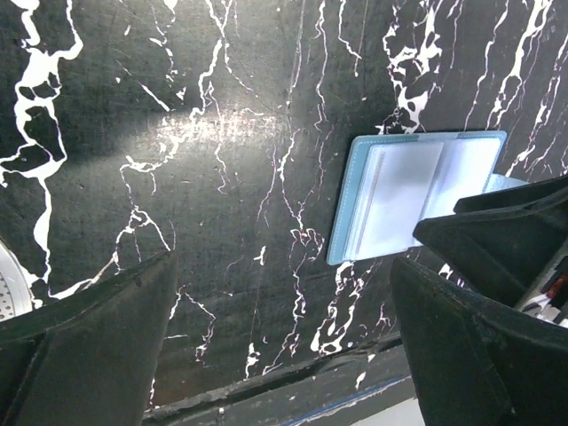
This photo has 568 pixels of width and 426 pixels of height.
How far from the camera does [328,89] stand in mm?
229

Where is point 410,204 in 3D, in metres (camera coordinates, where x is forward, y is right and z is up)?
(0.302, 0.100, 0.007)

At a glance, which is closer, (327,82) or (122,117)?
(122,117)

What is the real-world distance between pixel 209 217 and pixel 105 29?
4.42 inches

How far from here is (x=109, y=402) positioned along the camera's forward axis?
3.77 inches

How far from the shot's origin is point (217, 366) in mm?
307

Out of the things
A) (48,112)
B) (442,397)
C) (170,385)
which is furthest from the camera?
(170,385)

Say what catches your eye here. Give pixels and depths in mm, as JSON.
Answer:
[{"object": "holder", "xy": [415, 190], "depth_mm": 296}]

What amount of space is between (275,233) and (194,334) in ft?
0.310

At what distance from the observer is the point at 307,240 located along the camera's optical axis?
0.928 ft

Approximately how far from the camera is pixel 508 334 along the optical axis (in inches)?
2.88

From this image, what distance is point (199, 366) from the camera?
0.296 meters

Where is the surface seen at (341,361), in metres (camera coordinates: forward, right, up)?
(0.393, 0.059, -0.153)

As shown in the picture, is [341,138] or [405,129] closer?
[341,138]

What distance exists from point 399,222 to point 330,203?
6.8 cm

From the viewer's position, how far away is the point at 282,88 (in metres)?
0.216

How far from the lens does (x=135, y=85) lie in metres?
0.182

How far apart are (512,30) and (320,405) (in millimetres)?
393
